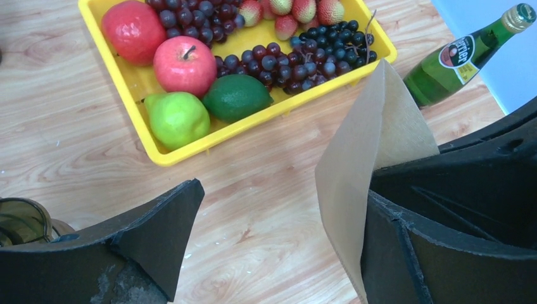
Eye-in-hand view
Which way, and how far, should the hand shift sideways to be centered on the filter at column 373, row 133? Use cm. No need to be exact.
Right: 5 cm
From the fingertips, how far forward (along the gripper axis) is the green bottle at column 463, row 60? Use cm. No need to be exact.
23 cm
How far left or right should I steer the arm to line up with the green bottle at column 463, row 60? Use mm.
Right: 240 mm
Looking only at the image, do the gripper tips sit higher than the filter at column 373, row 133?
No
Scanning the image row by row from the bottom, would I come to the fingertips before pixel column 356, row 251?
No
